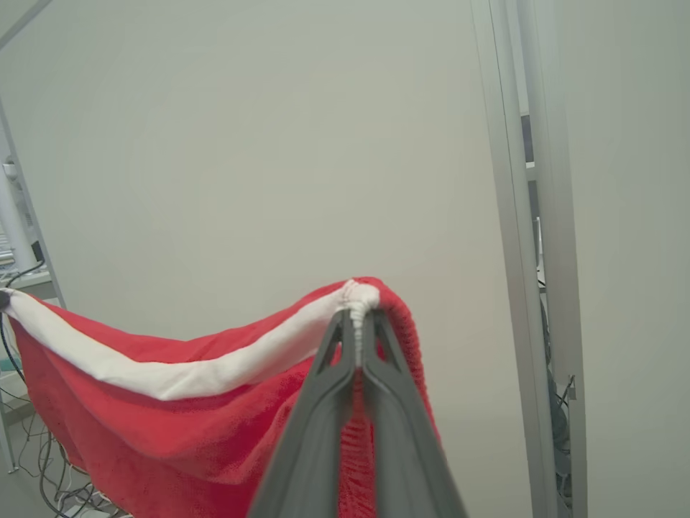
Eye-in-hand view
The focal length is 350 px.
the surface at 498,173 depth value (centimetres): 41.1
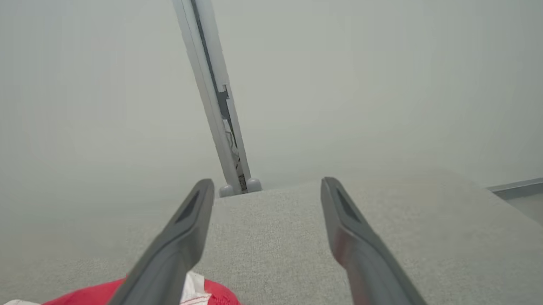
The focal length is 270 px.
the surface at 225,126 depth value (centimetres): 67.9
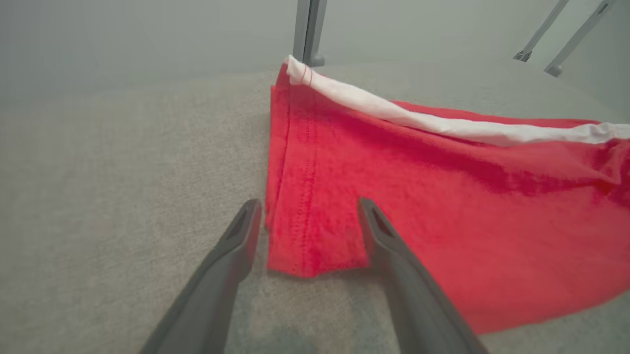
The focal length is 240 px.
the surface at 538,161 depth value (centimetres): 16.1
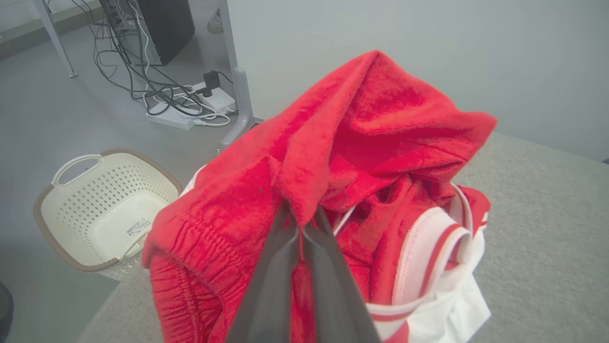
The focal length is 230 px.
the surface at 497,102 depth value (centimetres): 49.2
